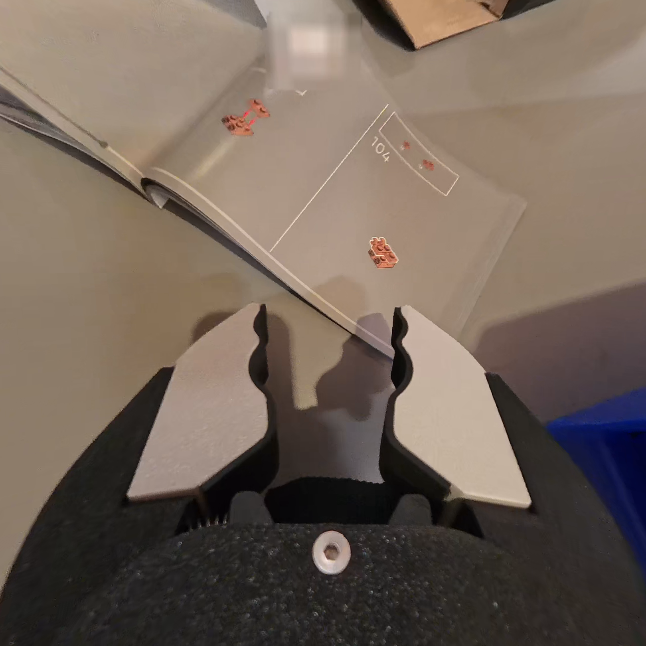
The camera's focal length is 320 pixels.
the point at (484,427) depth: 74 mm.
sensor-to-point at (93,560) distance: 52 mm.
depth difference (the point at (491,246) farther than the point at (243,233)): 34 mm.
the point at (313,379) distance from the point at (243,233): 79 mm.
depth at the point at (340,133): 187 mm.
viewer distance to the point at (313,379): 164 mm.
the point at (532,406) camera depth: 169 mm.
